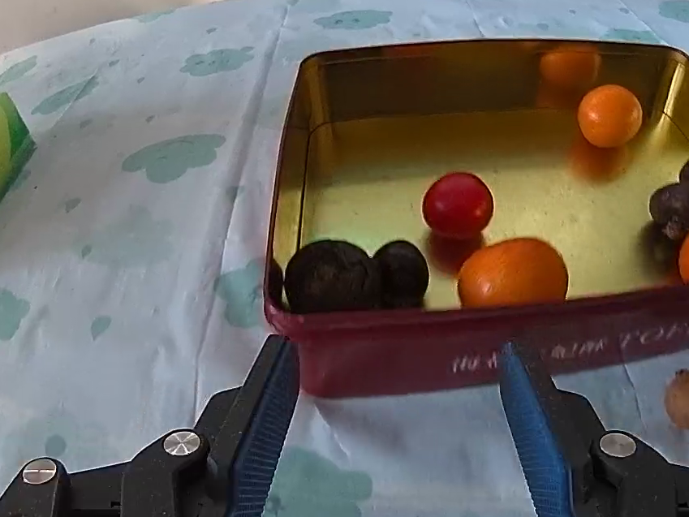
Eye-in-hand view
[request] Relative to the small orange located at (514, 269), is the dark fruit located at (685, 204) on the left or the right in the image?
[reply] right
[request] Is the red fruit located at (455, 207) too wide to fit in a gripper that opens to 6 centimeters?
[reply] no
[request] The red fruit located at (455, 207) is the target. Which way does the dark fruit located at (685, 204) have to move in the image to reach it, right or left?
[reply] left
